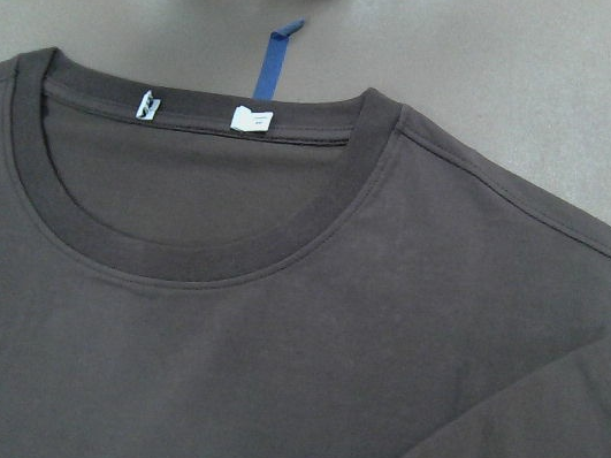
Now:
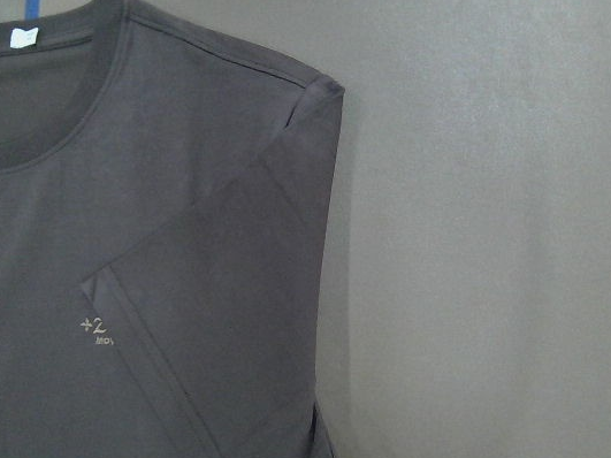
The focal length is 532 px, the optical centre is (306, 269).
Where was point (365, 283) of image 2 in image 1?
out of view
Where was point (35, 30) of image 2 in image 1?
[268, 115]
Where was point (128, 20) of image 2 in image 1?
[399, 133]
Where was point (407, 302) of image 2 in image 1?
out of view
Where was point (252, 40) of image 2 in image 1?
[565, 199]
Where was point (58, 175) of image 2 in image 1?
[257, 309]
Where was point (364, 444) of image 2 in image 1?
out of view
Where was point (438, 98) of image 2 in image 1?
out of view
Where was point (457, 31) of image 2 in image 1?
out of view
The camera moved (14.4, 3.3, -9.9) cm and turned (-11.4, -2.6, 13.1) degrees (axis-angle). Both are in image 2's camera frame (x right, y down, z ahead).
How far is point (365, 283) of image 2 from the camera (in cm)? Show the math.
In image 1: out of view, so can't triangulate
Depth by eye ~ 30.0 cm
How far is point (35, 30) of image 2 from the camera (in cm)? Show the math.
In image 1: (268, 115)
Lens distortion: small
Corrected for the turn = (268, 115) rotated by (11.4, 2.6, -13.1) degrees = (241, 5)
Shift in x = 241 - 35 = 206 px
Pixels from centre = 241 - 306 = -65 px
Depth = (focal length * move right - pixels from centre * move ahead) / shift = (532 * 14.4 - (-65) * (-9.9)) / 206 = (7660.8 - 643.5) / 206 = 7017.3 / 206 = 34.1 cm
